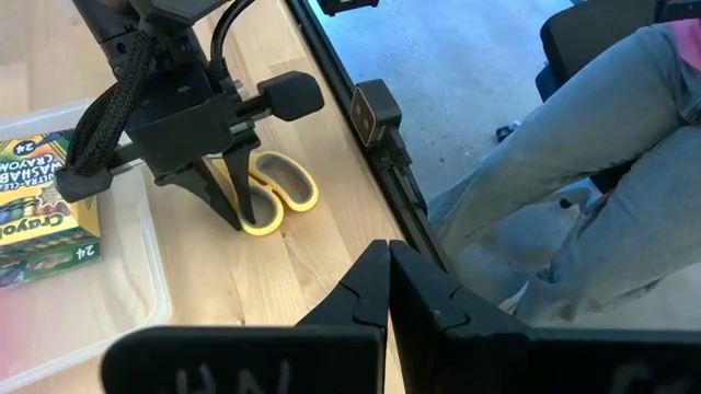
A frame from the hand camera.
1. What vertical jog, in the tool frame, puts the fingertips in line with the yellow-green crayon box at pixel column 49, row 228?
down 5.3 cm
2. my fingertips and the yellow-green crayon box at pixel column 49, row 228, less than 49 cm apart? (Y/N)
Y
